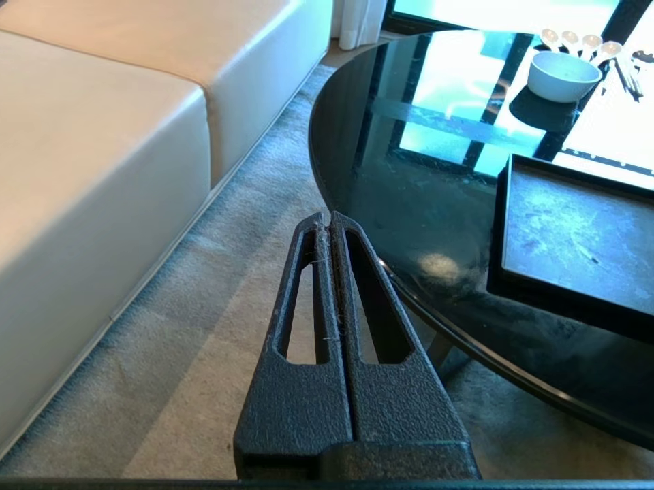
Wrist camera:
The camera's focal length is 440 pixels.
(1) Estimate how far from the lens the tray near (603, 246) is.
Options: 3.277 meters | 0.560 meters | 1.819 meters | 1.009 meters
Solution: 0.560 meters
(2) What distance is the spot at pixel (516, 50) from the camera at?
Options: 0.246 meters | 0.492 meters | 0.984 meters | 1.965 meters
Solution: 0.984 meters
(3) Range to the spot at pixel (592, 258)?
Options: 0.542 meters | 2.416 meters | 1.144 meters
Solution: 0.542 meters
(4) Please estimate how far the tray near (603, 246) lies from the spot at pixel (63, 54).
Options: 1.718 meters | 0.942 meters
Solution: 0.942 meters
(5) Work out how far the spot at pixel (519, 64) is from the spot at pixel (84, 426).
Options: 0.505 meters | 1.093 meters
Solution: 1.093 meters
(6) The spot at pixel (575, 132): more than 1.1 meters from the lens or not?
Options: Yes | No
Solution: No
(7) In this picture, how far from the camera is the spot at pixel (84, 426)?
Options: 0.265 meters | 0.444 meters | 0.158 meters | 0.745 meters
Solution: 0.745 meters
